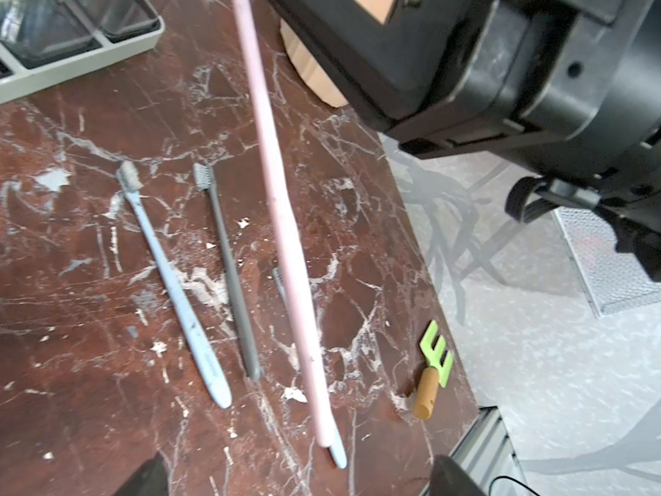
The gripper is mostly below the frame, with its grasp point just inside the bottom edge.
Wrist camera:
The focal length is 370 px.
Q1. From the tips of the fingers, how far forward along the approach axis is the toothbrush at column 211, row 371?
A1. Roughly 14.5 cm

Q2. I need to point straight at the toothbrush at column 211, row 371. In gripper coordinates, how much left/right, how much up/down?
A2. Left 6.3 cm and down 9.6 cm

